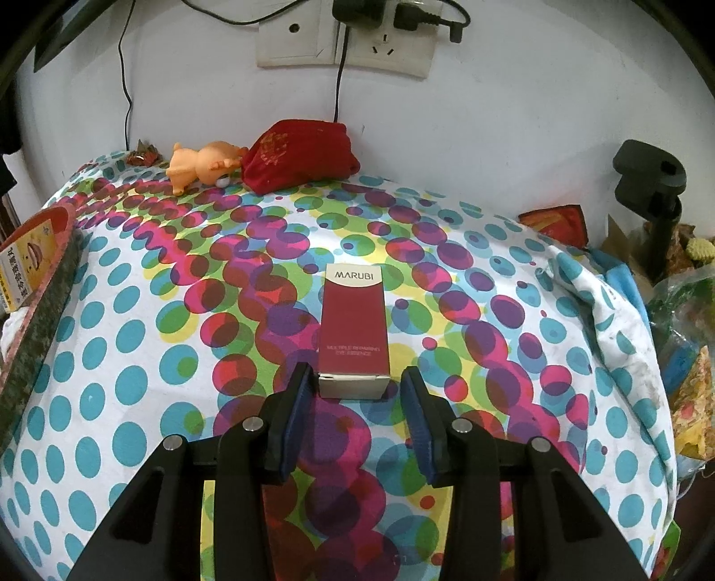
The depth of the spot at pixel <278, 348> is 0.133 m.
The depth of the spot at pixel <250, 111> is 0.231 m.
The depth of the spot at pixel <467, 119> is 0.196 m.
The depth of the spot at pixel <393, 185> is 0.256 m.
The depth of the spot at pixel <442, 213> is 0.233 m.
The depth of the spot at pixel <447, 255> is 0.193 m.
